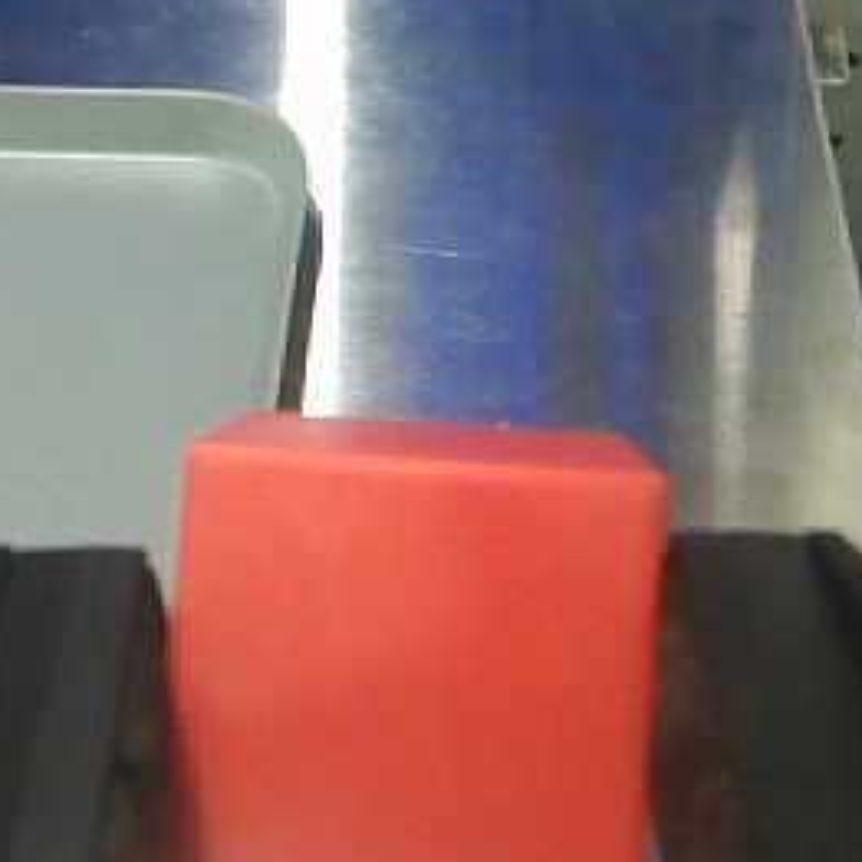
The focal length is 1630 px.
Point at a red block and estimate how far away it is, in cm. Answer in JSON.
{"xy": [416, 685], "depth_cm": 10.5}
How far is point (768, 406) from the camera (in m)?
0.38
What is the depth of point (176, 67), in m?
0.48
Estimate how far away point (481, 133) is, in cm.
45.4
